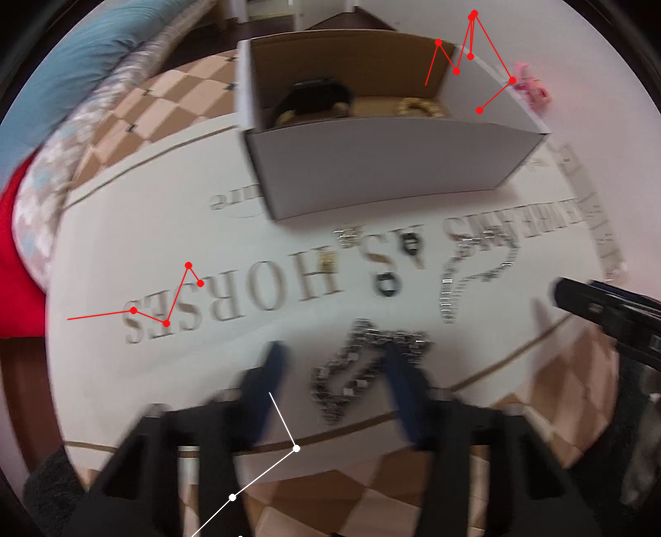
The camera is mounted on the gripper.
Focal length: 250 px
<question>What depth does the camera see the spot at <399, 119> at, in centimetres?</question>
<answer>8.7 cm.</answer>
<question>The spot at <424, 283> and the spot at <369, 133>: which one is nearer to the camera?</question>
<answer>The spot at <369, 133>.</answer>
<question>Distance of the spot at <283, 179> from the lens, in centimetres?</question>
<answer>11.1 cm.</answer>
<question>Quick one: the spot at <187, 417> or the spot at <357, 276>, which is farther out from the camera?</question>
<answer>The spot at <357, 276>.</answer>
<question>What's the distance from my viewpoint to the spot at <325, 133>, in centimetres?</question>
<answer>8.9 cm.</answer>
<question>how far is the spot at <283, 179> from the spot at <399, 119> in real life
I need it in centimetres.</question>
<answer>5.9 cm.</answer>
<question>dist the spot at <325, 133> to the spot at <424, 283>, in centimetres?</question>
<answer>9.8 cm.</answer>
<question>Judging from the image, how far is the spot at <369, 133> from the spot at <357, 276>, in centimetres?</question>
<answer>7.6 cm.</answer>
